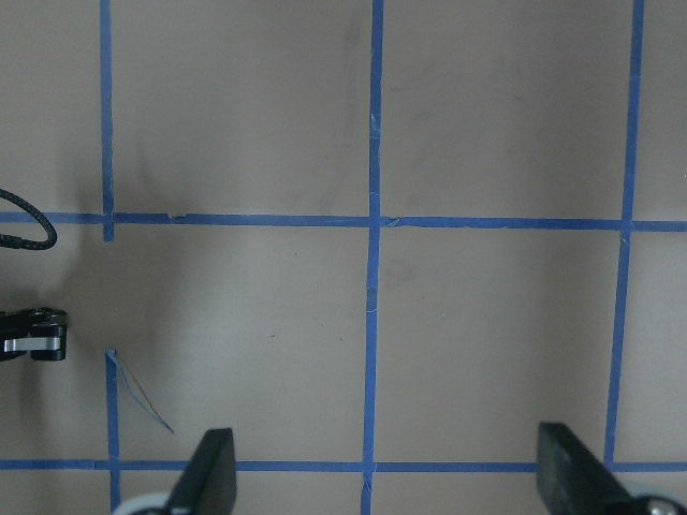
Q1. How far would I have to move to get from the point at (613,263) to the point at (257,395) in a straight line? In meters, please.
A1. 0.363 meters

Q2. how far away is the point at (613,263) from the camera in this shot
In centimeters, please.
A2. 47.4 centimeters

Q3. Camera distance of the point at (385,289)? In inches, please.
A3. 18.6 inches

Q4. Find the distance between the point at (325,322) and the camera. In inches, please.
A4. 18.7 inches

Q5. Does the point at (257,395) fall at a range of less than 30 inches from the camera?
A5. yes

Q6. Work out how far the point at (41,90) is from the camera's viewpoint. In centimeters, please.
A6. 44.8 centimeters

